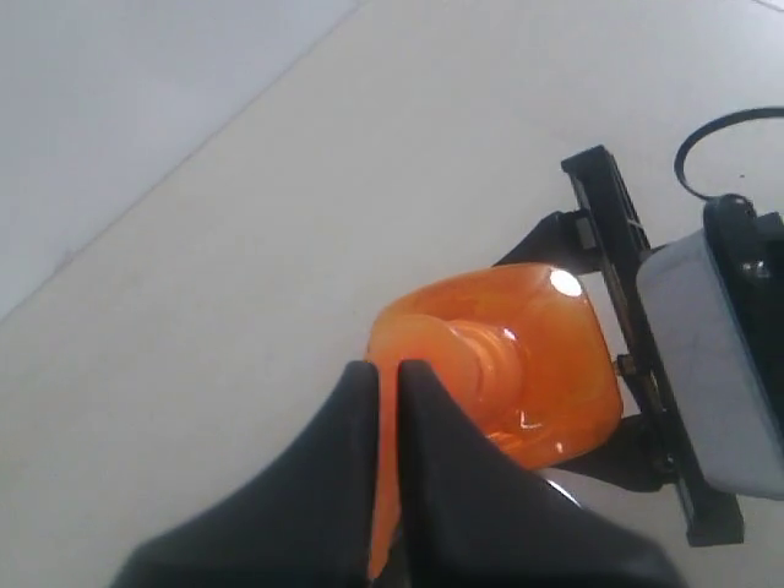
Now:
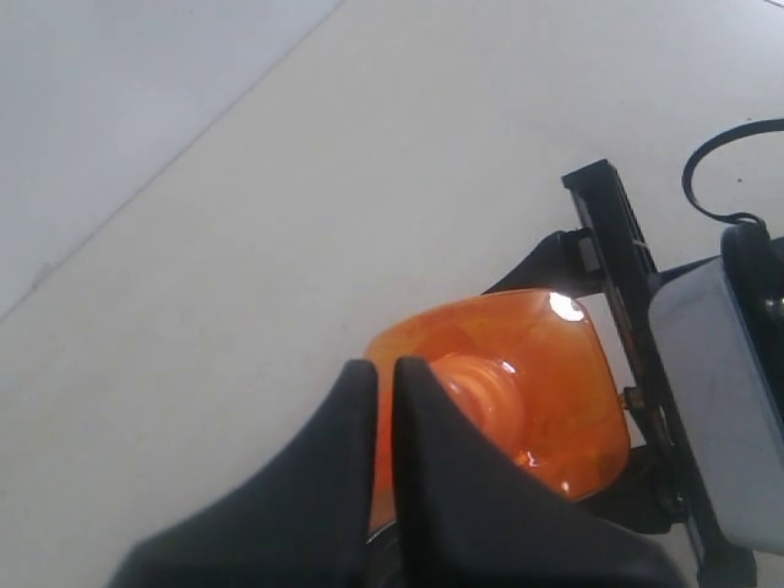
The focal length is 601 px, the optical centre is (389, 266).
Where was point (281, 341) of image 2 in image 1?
[291, 326]
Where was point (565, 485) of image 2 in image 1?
[559, 445]
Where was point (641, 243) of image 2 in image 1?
[635, 223]
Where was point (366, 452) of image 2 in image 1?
on the gripper
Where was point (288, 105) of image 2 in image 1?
[298, 99]
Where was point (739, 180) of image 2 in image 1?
[741, 176]
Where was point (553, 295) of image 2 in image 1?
[552, 271]
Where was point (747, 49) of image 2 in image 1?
[747, 45]
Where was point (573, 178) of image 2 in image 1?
[572, 162]
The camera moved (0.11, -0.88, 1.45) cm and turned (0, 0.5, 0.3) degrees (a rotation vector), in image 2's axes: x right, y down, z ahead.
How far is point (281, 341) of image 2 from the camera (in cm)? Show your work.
In image 1: (291, 326)
Lens distortion: small
With the camera's turn undone = (291, 326) rotated by (0, -0.5, -0.3) degrees = (286, 327)
Parallax in y = 327 - 341 = -14 px
Pixels from centre = 327 - 266 = 61 px
Depth = (focal length × move down - pixels from centre × move ahead) / parallax = (601 × (-0.88) - 61 × 1.45) / (-14) = (-528.88 - 88.45) / (-14) = -617.33 / (-14) = 44.1 cm
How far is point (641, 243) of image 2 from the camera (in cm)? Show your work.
In image 1: (635, 223)
Lens distortion: small
With the camera's turn undone = (635, 223) rotated by (0, -0.5, -0.3) degrees = (629, 222)
Parallax in y = 222 - 243 = -21 px
Pixels from centre = 222 - 266 = -44 px
Depth = (focal length × move down - pixels from centre × move ahead) / parallax = (601 × (-0.88) - (-44) × 1.45) / (-21) = (-528.88 - (-63.8)) / (-21) = -465.08 / (-21) = 22.1 cm
